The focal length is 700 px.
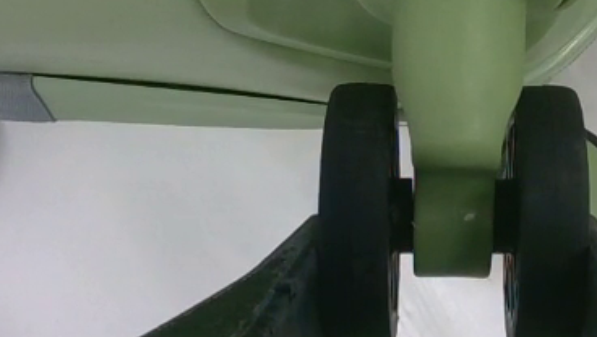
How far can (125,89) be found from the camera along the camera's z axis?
0.659ft

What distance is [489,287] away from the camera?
0.31 meters

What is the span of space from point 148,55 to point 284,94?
36 millimetres

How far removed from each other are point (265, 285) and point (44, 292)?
29.0 centimetres

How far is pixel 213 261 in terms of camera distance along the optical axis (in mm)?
349

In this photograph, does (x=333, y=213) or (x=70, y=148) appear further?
(x=70, y=148)

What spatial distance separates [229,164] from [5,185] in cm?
11.2

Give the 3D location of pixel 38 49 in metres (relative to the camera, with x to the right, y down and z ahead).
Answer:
(-0.056, -0.027, 0.172)

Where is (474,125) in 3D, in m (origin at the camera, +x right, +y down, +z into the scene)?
(0.030, -0.007, 0.116)

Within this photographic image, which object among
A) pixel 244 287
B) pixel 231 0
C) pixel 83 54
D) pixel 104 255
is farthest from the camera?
pixel 104 255

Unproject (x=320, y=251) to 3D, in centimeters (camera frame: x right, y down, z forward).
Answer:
(0.4, 1.4, 12.3)

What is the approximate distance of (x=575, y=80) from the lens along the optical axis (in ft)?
0.99

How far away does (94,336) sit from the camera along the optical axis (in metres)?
0.36

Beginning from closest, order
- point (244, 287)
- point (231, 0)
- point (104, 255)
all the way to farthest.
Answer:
point (244, 287) → point (231, 0) → point (104, 255)

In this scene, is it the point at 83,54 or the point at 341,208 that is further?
the point at 83,54

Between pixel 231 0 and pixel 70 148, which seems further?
pixel 70 148

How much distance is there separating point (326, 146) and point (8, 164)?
292 mm

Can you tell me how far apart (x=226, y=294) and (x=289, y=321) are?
1.1 centimetres

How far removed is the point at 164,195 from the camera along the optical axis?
35.8 cm

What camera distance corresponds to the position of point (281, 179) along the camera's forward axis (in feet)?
1.12

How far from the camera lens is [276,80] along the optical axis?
177mm

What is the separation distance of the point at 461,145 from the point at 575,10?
0.132 ft

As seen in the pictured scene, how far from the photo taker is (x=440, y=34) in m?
0.12
